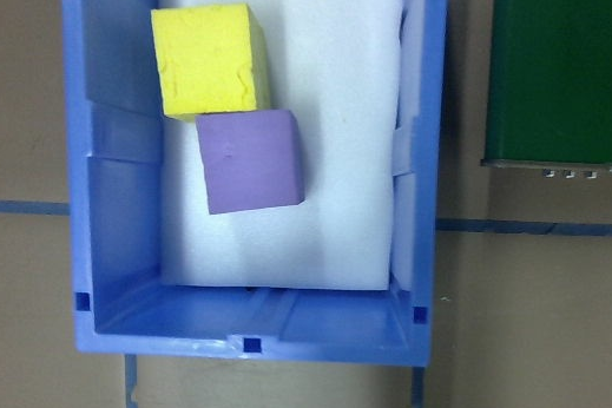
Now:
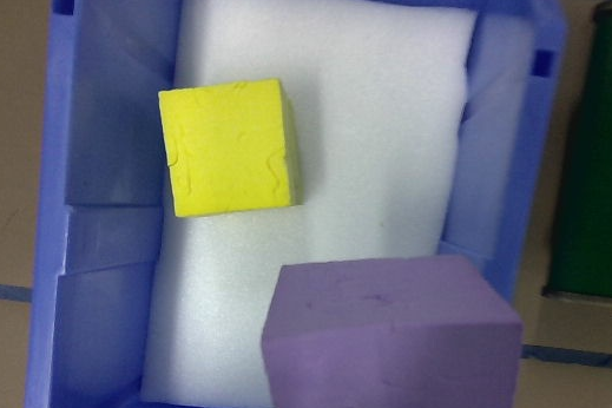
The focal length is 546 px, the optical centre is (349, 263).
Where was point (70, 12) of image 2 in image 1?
out of view
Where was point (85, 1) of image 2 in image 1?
out of view
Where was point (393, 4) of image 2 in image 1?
out of view
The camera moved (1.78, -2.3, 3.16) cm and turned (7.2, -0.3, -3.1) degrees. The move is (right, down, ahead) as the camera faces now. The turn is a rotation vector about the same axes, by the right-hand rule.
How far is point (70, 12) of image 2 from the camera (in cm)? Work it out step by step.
Match in image 1: out of view, so can't triangulate
Estimated depth ≈ 21.1 cm
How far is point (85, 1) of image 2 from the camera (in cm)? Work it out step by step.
Match in image 1: out of view, so can't triangulate
Estimated depth ≈ 21.6 cm
